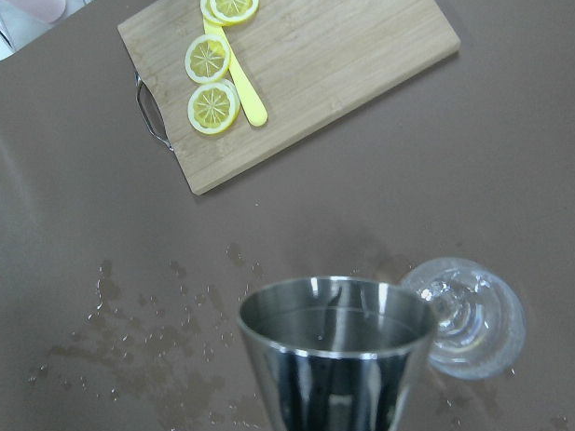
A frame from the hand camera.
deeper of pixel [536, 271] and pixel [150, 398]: Pixel [150, 398].
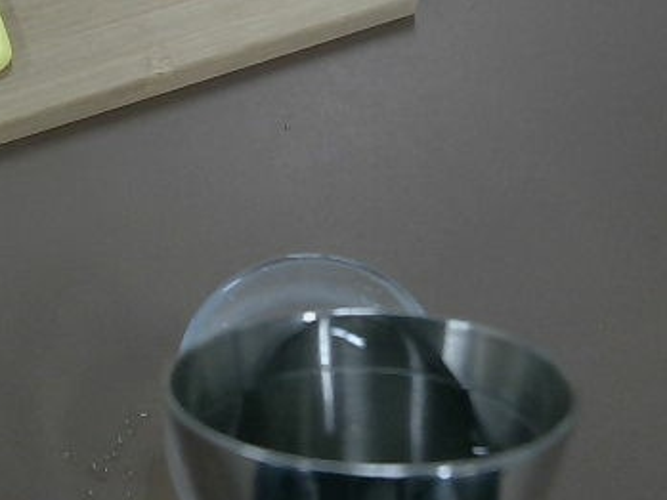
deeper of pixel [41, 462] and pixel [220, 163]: Pixel [220, 163].
